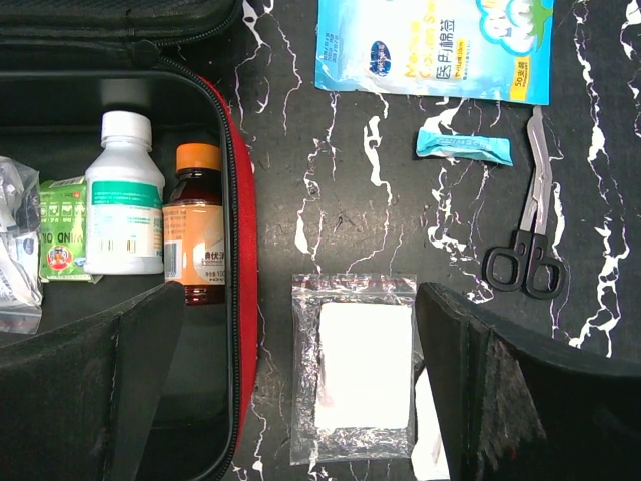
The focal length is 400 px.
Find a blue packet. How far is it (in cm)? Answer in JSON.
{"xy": [471, 49], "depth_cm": 28.5}
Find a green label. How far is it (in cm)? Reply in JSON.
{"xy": [132, 194], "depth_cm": 23.3}
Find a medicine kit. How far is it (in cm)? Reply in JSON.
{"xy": [81, 59], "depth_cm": 19.9}
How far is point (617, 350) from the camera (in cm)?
30.1
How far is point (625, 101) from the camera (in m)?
0.309
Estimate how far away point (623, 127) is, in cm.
30.8
